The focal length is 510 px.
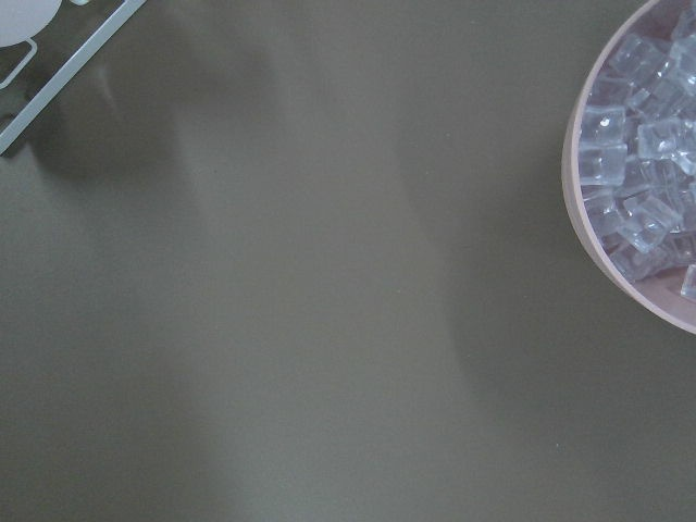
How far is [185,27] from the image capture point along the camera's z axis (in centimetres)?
37.1

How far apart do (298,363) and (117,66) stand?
0.851ft

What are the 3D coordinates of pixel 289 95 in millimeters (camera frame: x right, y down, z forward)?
(-43, -123, 368)

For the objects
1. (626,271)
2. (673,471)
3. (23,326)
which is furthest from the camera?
(23,326)

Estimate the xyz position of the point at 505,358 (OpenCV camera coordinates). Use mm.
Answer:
(114, 69, 368)

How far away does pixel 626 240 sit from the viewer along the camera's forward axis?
0.968ft

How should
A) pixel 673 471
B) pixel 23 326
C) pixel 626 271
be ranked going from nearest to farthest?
pixel 626 271 < pixel 673 471 < pixel 23 326

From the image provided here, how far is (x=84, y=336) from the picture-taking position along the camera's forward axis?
1.276 ft

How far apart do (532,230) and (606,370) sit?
0.114 meters

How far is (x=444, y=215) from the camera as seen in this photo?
1.198 feet

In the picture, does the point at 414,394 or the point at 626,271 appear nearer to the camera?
the point at 626,271

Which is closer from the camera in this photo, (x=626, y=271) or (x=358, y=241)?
(x=626, y=271)

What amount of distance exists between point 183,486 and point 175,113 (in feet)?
0.931

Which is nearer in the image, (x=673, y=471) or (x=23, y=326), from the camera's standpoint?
(x=673, y=471)

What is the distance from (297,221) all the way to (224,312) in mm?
88

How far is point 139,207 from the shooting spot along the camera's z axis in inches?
14.98

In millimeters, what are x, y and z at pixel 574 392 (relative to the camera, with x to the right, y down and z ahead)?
(163, 93, 365)

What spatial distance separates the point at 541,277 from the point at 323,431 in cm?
19.5

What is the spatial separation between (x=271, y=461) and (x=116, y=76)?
1.022 ft

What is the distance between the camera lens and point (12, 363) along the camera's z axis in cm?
39.4

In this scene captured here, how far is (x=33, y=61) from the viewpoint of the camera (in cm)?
37.6

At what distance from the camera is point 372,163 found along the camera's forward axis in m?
0.367

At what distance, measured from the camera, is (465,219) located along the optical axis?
36.4 centimetres
